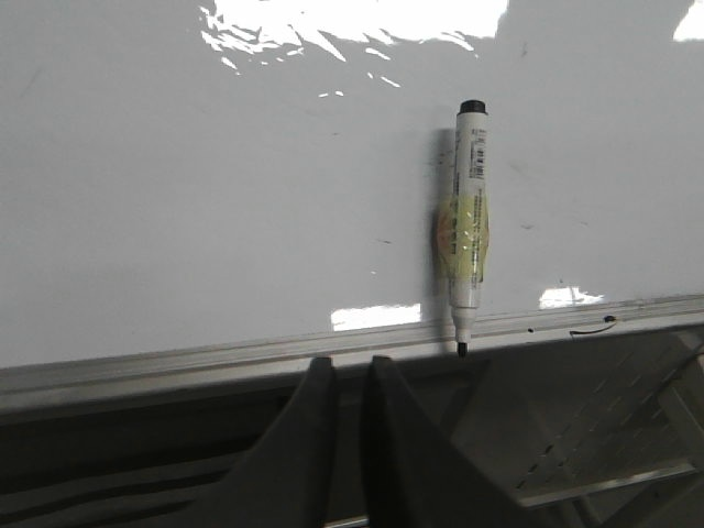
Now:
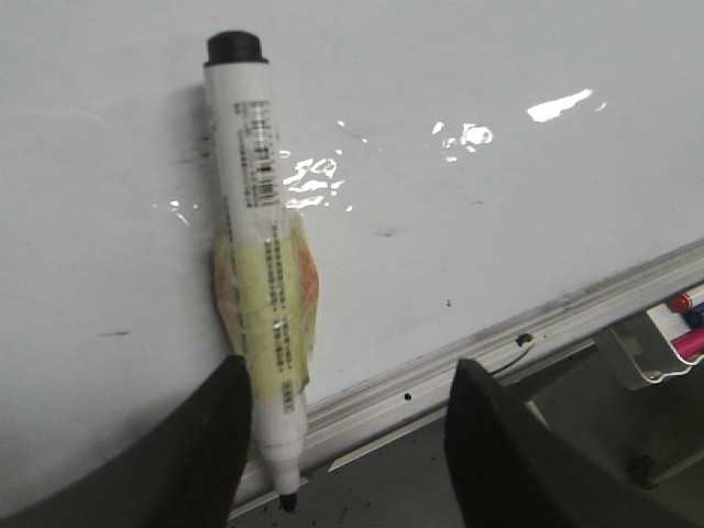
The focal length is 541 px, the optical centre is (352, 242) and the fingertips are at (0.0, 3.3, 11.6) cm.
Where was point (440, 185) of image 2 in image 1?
[561, 208]
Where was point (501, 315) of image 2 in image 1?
[594, 299]
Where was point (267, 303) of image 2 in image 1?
[471, 227]
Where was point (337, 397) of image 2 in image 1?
[487, 317]
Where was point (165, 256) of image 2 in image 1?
[414, 208]
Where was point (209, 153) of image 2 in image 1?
[443, 161]
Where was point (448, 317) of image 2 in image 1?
[560, 289]
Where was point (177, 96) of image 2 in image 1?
[433, 132]
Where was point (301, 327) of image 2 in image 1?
[484, 248]
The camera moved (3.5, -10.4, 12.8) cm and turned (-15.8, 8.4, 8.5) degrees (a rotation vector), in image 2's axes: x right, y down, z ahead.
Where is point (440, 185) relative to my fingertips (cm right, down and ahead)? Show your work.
Same point in image 1: (561, 208)
Lens distortion: small
Without the rotation = (561, 208) rotated by (15.8, -8.4, -8.5) degrees = (466, 31)
Shift in y = 31 - 185 = -154 px
Pixels from centre = 31 - 242 = -211 px
Depth = (focal length * move down - pixels from centre * move ahead) / shift = (541 * (-10.4) - (-211) * 12.8) / (-154) = (-5626.4 - (-2700.8)) / (-154) = -2925.6 / (-154) = 19.0 cm
Right of the camera = (x - centre x) * depth / focal length = (440 - 352) * 19.0 / 541 = 3.1 cm
Down from the camera = (y - centre y) * depth / focal length = (185 - 242) * 19.0 / 541 = -2.0 cm
Offset = (right, down, depth) - fingertips = (3.1, -2.0, 19.0) - (0.0, 3.3, 11.6) = (3.1, -5.3, 7.4) cm
Is that point where the fingertips would close? no
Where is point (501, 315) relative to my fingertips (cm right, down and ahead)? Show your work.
Same point in image 1: (594, 299)
Lens distortion: small
Without the rotation = (594, 299) rotated by (15.8, -8.4, -8.5) degrees = (502, 120)
Shift in y = 120 - 315 = -195 px
Pixels from centre = 120 - 242 = -122 px
Depth = (focal length * move down - pixels from centre * move ahead) / shift = (541 * (-10.4) - (-122) * 12.8) / (-195) = (-5626.4 - (-1561.6)) / (-195) = -4064.8 / (-195) = 20.8 cm
Right of the camera = (x - centre x) * depth / focal length = (501 - 352) * 20.8 / 541 = 5.7 cm
Down from the camera = (y - centre y) * depth / focal length = (315 - 242) * 20.8 / 541 = 2.8 cm
Offset = (right, down, depth) - fingertips = (5.7, 2.8, 20.8) - (0.0, 3.3, 11.6) = (5.7, -0.5, 9.2) cm
Is that point where the fingertips would close? no
